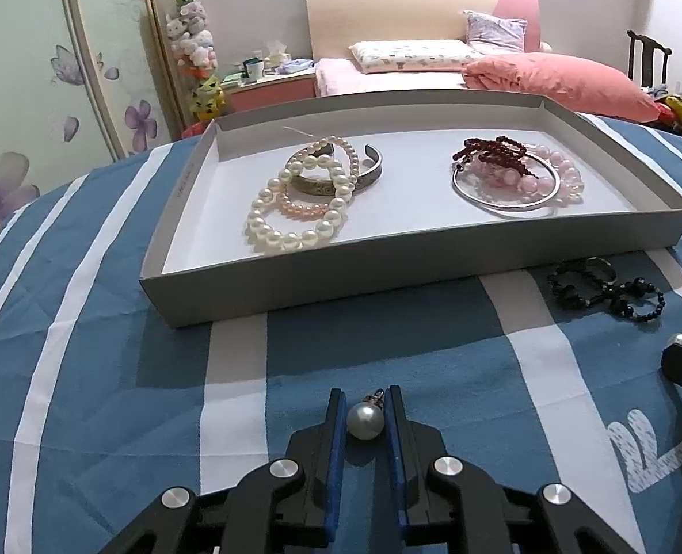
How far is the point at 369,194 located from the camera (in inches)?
8.65

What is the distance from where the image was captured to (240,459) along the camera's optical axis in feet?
0.371

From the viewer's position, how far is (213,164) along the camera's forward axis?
0.875 feet

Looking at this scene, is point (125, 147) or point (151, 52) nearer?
point (125, 147)

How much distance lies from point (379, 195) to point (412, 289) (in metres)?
0.080

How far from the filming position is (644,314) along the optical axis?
13.5cm

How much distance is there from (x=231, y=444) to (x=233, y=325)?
2.23 inches

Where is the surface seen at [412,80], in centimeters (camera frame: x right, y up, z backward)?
(30.2, 89.5, -140.4)

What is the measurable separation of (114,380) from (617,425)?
8.85 inches

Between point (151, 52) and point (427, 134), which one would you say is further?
point (151, 52)

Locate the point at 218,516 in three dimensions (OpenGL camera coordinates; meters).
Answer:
(-0.028, -0.051, -0.060)

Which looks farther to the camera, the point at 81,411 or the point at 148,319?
the point at 148,319

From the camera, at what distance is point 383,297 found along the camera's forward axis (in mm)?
159

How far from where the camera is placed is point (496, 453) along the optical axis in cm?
10.5

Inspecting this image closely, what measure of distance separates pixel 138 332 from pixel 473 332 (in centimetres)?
16.2

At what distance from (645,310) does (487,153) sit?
0.142 metres

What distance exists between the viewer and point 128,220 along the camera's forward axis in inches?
9.58

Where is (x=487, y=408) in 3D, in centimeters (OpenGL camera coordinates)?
(5.4, -4.8, -11.7)

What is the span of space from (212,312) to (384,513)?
110 mm

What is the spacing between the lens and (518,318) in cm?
14.4

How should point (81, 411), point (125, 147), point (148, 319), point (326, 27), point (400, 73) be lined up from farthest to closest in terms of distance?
point (326, 27)
point (400, 73)
point (125, 147)
point (148, 319)
point (81, 411)

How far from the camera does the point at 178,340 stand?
6.08 inches

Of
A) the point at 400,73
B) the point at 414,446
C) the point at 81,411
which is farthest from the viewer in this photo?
the point at 400,73
